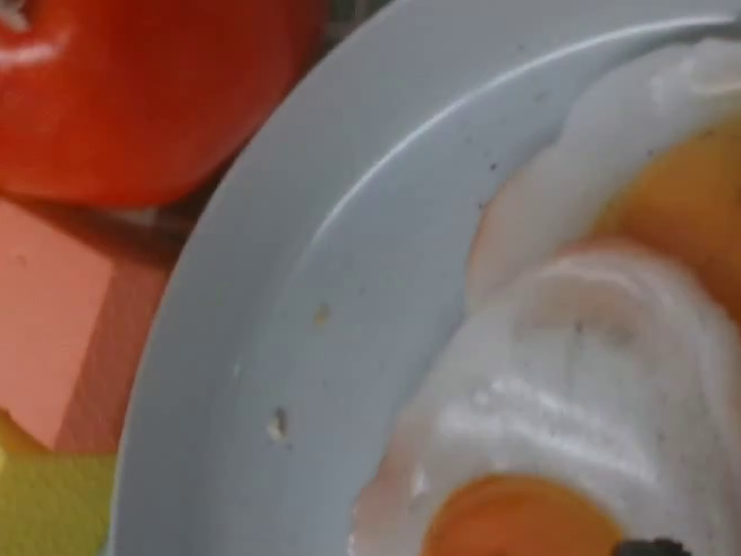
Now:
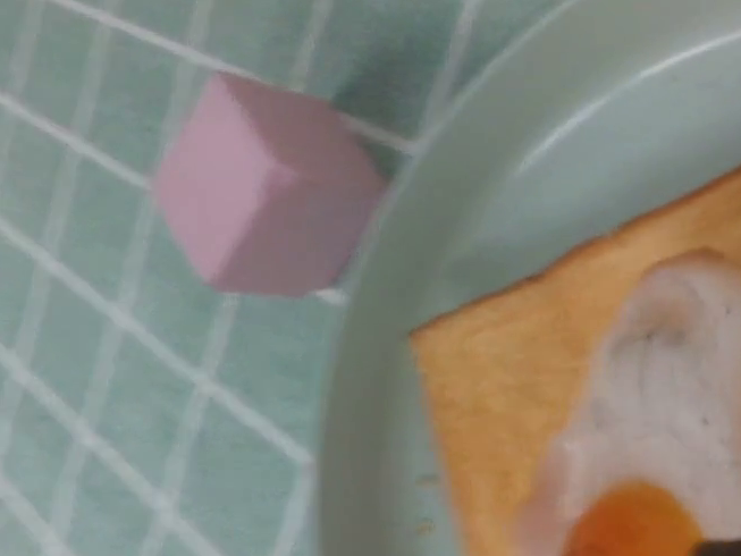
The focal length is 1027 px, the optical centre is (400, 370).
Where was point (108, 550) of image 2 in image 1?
out of view
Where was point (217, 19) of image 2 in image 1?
out of view
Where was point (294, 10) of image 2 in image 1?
out of view
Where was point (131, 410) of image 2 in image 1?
out of view
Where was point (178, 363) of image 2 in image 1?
out of view
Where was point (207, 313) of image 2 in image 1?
out of view
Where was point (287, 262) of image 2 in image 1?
out of view
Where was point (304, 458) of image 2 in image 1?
out of view
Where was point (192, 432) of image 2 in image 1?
out of view
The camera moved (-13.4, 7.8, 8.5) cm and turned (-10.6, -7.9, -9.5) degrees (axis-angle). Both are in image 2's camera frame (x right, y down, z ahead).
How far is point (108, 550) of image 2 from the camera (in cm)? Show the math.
Same point in image 1: out of view, so can't triangulate
Estimated depth ~ 32.4 cm
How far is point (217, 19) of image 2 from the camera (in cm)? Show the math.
Same point in image 1: out of view, so can't triangulate
Estimated depth ~ 29.4 cm
